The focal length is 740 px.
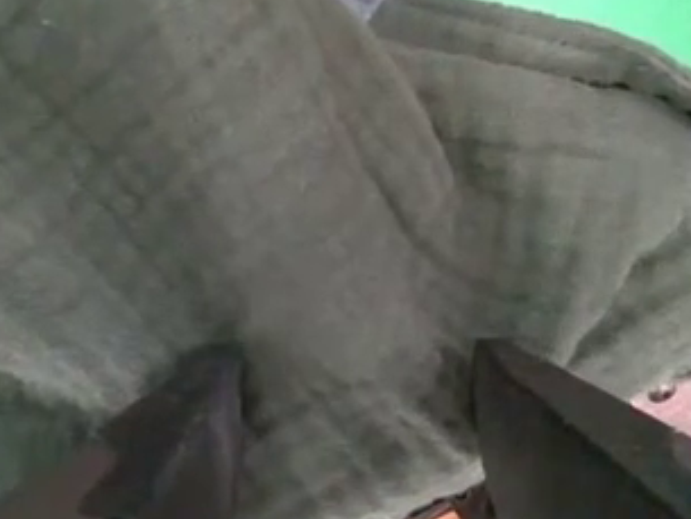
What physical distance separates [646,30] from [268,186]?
0.146 metres

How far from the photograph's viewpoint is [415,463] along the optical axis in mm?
114

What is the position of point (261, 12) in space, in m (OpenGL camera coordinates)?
(-0.012, 0.034, -0.101)

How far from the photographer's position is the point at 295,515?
11.3 cm

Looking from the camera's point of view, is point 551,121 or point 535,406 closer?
point 535,406

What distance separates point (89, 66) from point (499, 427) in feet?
0.235

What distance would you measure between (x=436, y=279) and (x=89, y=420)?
2.34 inches

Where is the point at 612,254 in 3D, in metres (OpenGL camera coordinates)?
(0.042, 0.001, -0.122)

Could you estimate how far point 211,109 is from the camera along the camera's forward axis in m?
0.099

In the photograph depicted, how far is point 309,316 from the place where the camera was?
0.357 ft

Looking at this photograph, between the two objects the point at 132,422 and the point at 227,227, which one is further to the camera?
the point at 227,227

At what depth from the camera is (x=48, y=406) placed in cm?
11.5

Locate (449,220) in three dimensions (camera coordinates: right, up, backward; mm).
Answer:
(16, 6, -118)

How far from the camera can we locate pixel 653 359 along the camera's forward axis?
5.13 inches

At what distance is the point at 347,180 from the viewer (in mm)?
109

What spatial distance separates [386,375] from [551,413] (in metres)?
0.034

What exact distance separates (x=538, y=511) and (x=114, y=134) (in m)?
0.071

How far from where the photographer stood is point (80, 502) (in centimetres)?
6.0

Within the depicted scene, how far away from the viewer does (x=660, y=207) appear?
0.125m
